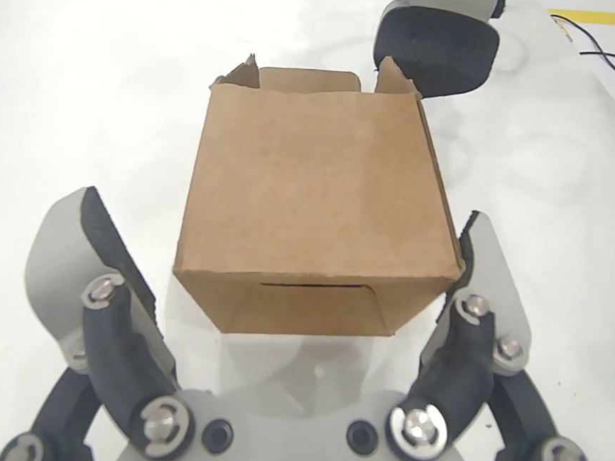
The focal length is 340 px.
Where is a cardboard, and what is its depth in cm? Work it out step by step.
Location: (316, 224)
Opposite edges: (189, 193), (445, 198)
Span in the image = √((445 - 189)² + (198 - 193)²) = 256 px
True span ≈ 7.8 cm
Distance from the camera = focal length × true span / span in the image = 340 × 7.8 / 256 = 10.4 cm
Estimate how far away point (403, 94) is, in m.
0.13
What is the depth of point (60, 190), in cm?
20.3
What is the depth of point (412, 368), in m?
0.15
